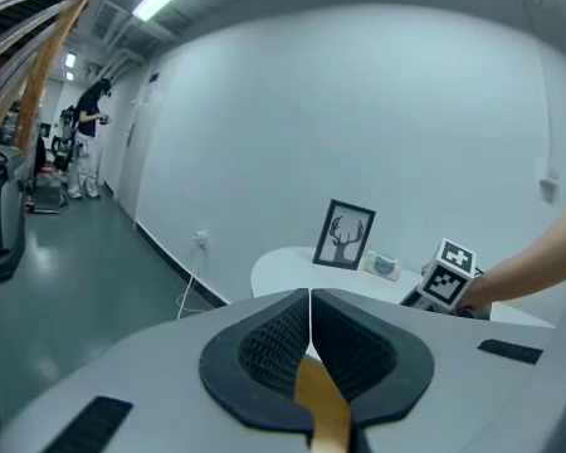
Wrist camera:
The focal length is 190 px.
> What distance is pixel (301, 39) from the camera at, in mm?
835
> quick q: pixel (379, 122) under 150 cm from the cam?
yes
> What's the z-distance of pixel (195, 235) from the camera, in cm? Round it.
128
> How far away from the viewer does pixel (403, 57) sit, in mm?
588
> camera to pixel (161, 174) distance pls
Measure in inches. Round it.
62
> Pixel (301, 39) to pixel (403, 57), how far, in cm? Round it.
64
